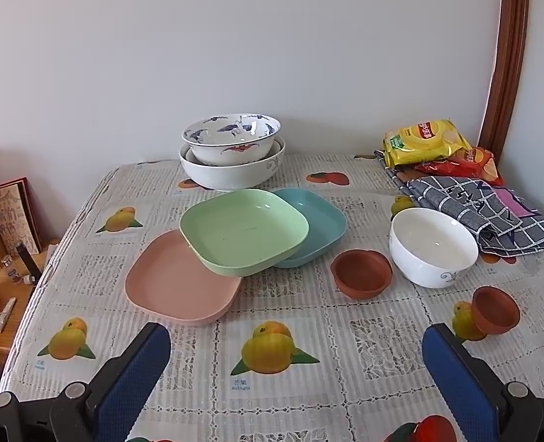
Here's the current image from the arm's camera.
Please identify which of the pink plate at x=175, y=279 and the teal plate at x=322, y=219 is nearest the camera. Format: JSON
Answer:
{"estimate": "pink plate"}
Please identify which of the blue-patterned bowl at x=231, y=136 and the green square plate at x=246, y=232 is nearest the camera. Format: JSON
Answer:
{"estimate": "green square plate"}
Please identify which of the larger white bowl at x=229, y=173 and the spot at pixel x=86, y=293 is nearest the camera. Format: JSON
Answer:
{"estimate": "spot at pixel x=86, y=293"}
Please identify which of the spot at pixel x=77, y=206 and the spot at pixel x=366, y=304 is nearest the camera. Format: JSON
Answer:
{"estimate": "spot at pixel x=366, y=304"}
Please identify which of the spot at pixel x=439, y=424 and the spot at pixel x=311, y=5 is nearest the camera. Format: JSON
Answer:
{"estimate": "spot at pixel x=439, y=424"}
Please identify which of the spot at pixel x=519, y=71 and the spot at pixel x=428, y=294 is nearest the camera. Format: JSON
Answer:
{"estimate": "spot at pixel x=428, y=294"}
